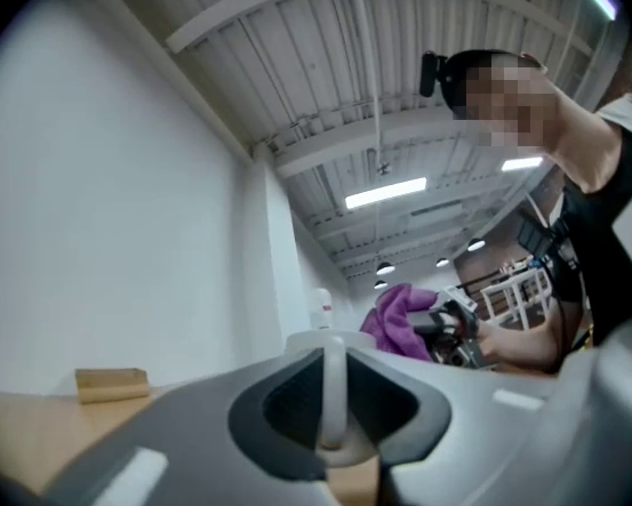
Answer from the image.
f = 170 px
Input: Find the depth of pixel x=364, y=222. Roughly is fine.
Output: 3.2 m
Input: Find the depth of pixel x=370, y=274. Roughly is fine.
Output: 5.1 m
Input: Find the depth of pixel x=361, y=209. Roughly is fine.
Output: 3.3 m
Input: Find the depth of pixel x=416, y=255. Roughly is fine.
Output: 4.7 m
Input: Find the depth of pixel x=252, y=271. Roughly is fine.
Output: 1.1 m
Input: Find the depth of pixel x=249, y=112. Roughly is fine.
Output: 1.4 m
